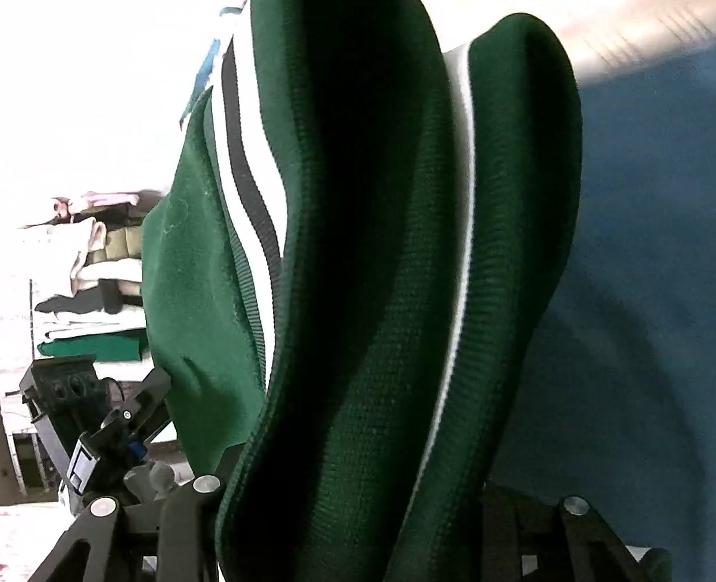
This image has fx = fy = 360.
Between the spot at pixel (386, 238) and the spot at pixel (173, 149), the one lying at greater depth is the spot at pixel (173, 149).
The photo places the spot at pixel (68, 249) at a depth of 113.5 centimetres.
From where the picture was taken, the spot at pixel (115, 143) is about 99.5 centimetres away.
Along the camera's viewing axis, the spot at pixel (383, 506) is 7.0 centimetres out.
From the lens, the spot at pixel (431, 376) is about 6.9 centimetres away.
